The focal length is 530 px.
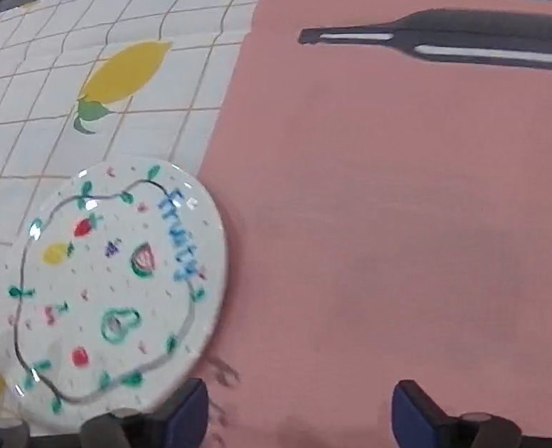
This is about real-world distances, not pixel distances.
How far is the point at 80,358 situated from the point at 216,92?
6.47 inches

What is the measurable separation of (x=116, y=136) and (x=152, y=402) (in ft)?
0.552

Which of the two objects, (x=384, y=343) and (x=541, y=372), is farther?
(x=384, y=343)

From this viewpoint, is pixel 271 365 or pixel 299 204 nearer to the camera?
pixel 271 365

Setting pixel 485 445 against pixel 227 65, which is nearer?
pixel 485 445

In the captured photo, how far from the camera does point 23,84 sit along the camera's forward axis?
383 mm

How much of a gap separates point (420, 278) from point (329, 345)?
4.7 centimetres

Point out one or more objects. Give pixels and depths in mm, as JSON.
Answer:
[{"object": "lemon-print cloth", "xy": [39, 84], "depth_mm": 374}, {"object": "plate", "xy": [117, 284], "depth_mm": 258}]

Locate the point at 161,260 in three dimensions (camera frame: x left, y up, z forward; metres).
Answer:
(0.056, -0.017, 0.256)

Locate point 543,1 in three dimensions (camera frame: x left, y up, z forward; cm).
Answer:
(-15.1, 13.2, 26.0)

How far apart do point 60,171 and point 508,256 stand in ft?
0.862

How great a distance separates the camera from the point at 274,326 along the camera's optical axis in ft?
0.746

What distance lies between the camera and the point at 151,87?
0.323 meters

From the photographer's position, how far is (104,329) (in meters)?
0.249

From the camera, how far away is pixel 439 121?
24.6 centimetres

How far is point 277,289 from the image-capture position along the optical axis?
23.5 centimetres

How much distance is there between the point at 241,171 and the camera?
0.270 metres

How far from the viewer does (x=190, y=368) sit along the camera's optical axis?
0.221 m
